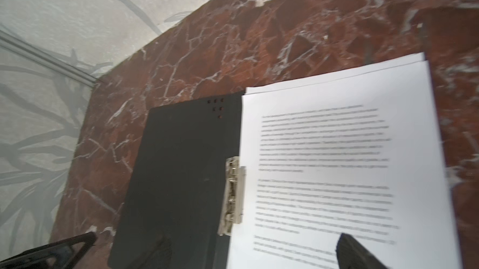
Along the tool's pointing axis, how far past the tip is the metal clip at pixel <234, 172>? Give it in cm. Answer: 15.4 centimeters
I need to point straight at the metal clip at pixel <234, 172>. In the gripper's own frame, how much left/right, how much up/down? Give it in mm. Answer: left: 23 millimeters, then down: 73 millimeters
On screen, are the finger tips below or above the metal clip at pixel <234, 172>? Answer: below
